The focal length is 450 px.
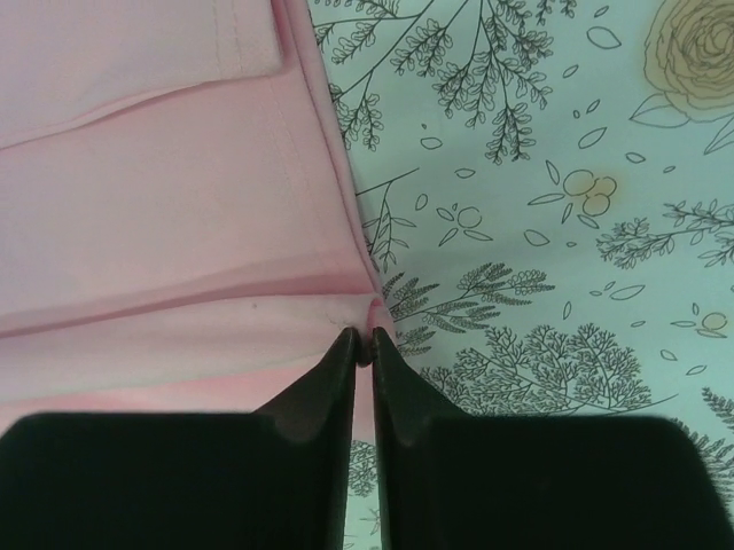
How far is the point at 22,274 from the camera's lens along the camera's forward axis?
211 millimetres

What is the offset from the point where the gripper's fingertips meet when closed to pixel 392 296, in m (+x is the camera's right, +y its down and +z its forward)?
(0.011, -0.013, 0.029)

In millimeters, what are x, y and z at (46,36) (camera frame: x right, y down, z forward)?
(-114, -87, 159)

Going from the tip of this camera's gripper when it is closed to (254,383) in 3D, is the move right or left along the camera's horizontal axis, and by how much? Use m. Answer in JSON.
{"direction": "left", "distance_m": 0.051}

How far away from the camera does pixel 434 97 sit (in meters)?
0.14

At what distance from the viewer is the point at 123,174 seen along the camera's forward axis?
0.18 metres

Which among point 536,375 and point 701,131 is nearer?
point 701,131

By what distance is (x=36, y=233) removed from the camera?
0.20 meters

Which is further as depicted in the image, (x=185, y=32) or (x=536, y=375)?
(x=536, y=375)

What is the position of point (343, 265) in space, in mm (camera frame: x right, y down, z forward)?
(-9, -6, 175)

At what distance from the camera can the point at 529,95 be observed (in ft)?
0.45

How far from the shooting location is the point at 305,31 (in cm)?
14.2

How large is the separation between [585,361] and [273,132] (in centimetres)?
14.6

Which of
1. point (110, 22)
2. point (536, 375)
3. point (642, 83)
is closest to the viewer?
point (642, 83)

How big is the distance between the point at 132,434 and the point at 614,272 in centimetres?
16.2

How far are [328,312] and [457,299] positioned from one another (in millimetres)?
50

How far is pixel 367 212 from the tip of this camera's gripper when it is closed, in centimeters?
4.7

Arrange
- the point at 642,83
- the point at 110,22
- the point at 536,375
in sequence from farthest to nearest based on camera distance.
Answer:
1. the point at 536,375
2. the point at 110,22
3. the point at 642,83

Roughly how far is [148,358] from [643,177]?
0.686 ft

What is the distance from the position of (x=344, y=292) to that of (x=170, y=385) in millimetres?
105

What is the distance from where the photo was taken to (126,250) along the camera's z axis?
19.3cm

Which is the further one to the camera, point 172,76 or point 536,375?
point 536,375

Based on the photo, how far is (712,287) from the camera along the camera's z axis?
153 millimetres

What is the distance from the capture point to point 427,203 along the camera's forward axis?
159mm

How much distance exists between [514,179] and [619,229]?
0.130ft

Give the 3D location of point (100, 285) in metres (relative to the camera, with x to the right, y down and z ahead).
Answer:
(-0.122, 0.003, 0.205)

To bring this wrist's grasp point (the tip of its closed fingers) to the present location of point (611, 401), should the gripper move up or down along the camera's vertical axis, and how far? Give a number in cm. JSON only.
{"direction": "down", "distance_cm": 3.0}
